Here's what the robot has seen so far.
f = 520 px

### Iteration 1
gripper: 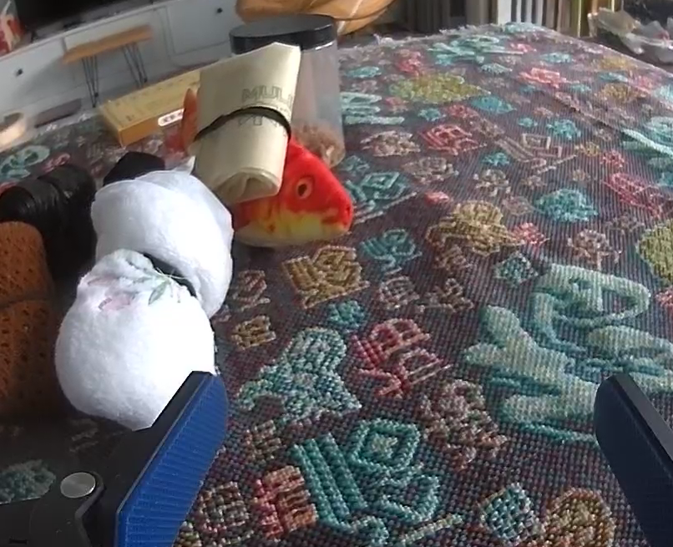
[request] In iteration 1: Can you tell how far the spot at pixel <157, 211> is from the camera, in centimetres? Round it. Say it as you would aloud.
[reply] Twenty-five centimetres.
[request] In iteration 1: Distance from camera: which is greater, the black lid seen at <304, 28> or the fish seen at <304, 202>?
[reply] The black lid.

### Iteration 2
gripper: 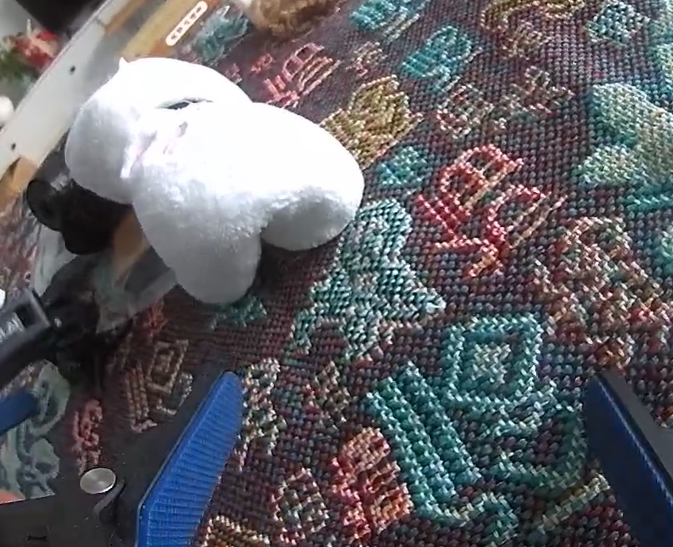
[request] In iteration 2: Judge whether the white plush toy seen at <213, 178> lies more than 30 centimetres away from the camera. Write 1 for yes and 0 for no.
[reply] 0
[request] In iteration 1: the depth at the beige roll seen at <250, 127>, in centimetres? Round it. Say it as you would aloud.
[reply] Twenty-nine centimetres.
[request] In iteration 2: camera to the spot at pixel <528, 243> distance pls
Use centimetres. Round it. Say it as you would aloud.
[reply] Fourteen centimetres.
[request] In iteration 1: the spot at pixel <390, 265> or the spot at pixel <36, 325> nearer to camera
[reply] The spot at pixel <36, 325>.
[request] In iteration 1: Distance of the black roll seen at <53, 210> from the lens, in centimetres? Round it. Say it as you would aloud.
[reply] Thirty-one centimetres.
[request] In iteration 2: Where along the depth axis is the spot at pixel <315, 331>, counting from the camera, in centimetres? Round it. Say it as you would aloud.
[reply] Eighteen centimetres.
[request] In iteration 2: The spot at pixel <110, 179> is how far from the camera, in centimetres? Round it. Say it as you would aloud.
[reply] Twenty-one centimetres.
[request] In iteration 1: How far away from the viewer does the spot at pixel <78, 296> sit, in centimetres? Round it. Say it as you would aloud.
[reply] Twenty-two centimetres.
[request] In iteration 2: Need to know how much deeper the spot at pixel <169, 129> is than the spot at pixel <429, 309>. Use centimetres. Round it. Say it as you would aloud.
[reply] Three centimetres.
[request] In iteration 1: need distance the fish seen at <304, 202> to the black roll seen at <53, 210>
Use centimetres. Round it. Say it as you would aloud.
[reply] Eighteen centimetres.
